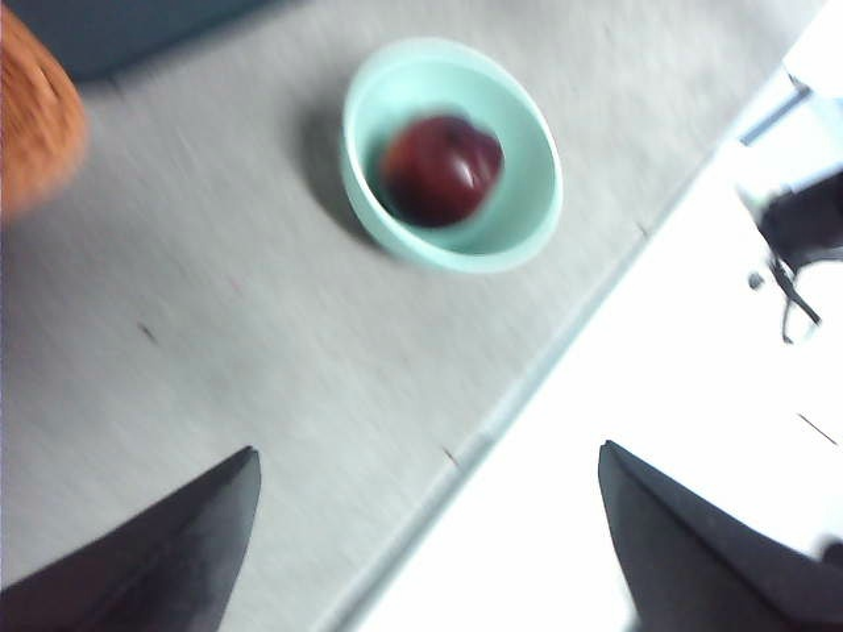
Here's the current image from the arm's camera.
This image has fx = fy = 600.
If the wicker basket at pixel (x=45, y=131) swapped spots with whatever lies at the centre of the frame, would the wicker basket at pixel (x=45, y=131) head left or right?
right
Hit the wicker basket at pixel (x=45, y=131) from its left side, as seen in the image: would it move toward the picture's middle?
yes
